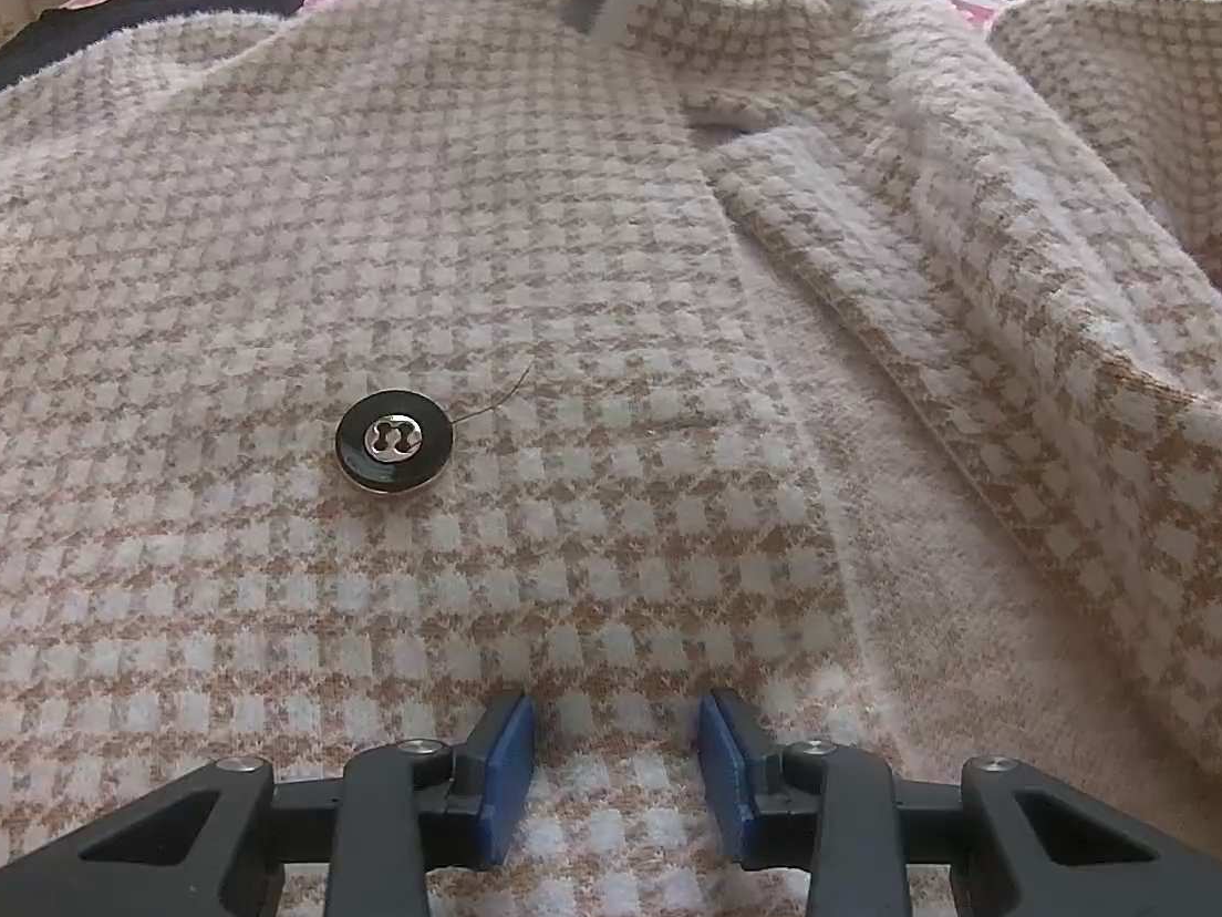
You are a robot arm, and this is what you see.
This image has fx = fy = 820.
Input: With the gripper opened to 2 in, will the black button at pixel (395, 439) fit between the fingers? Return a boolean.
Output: True
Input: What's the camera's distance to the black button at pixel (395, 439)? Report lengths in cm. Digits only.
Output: 15.9
